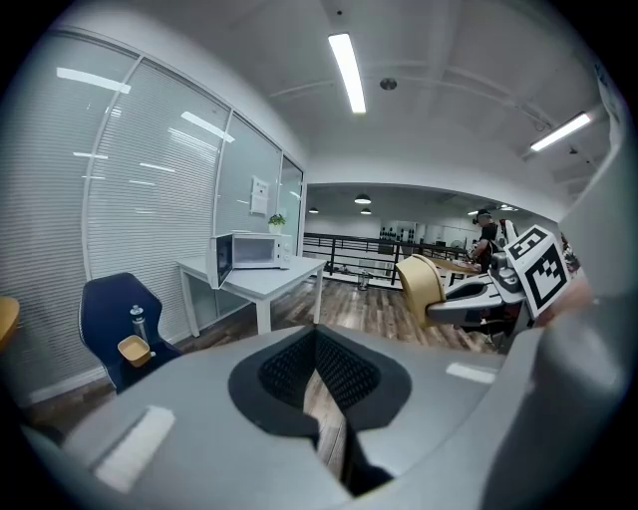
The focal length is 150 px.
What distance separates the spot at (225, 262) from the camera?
That's 759 mm.
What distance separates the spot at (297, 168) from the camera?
That's 2867 mm.
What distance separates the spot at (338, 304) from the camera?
That's 2186 mm.
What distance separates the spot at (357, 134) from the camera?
That's 2714 mm.
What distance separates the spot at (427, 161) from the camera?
That's 2348 mm.
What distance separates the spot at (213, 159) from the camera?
That's 1162 mm.
